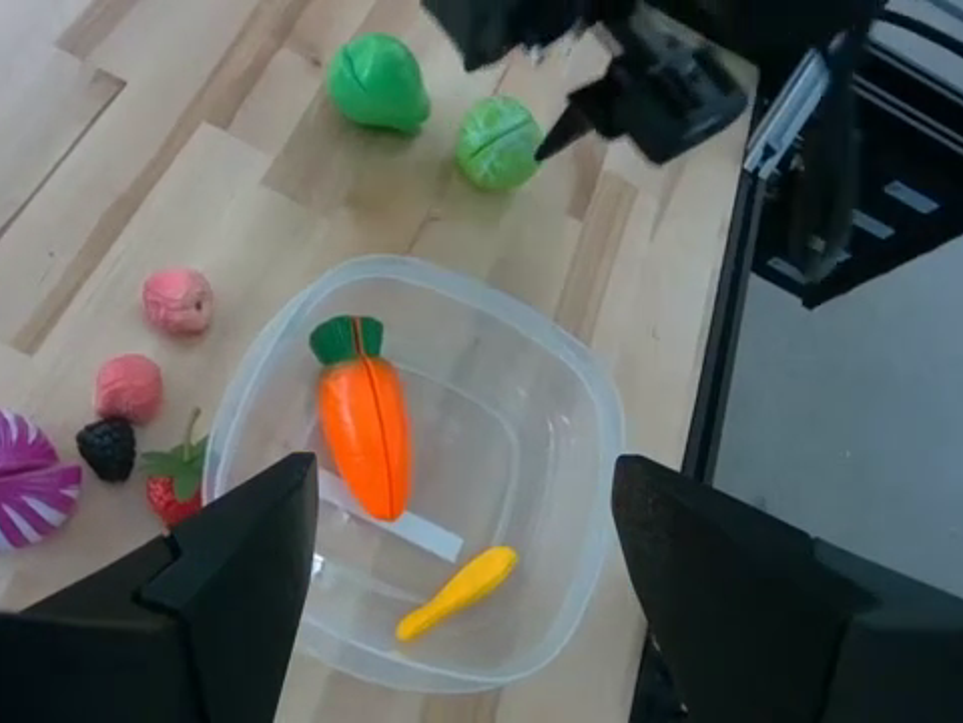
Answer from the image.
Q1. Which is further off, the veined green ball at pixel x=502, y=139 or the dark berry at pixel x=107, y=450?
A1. The more distant is the veined green ball.

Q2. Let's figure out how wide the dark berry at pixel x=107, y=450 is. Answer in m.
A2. roughly 0.02 m

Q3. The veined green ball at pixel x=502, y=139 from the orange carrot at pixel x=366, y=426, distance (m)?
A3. The distance is about 0.19 m.

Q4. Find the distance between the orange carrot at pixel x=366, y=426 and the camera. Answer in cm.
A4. Approximately 28 cm.

